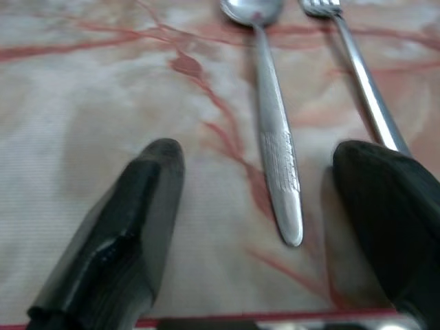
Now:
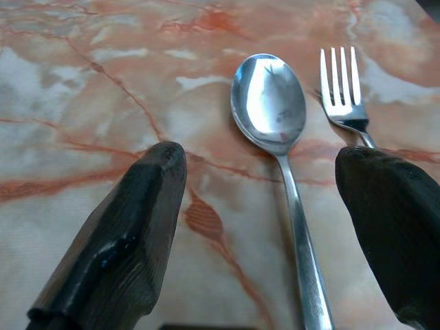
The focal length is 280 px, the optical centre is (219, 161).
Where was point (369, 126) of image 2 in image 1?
[343, 14]
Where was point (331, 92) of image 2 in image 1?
out of view
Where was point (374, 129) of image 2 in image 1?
[347, 17]
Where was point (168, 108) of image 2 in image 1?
[168, 8]
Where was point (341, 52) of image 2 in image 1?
out of view
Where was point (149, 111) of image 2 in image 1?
[152, 10]
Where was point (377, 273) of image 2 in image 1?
on the gripper
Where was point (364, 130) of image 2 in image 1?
[336, 17]
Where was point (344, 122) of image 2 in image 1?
[320, 13]
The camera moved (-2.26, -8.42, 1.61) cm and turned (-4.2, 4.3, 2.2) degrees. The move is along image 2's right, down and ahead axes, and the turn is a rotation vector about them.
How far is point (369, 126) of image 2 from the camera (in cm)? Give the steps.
Same point in image 1: (343, 14)
Lens distortion: small
Corrected for the turn = (343, 14) rotated by (4.2, -4.3, -2.2) degrees = (317, -13)
Parallax in y = -13 - 126 = -139 px
Pixels from centre = -13 - 161 = -174 px
Depth = (focal length × move down - pixels from centre × move ahead) / parallax = (280 × (-8.42) - (-174) × 1.61) / (-139) = (-2357.6 - (-280.14)) / (-139) = -2077.46 / (-139) = 14.9 cm
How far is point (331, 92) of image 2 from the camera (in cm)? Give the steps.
Same point in image 1: out of view, so can't triangulate
Depth ≈ 16.5 cm
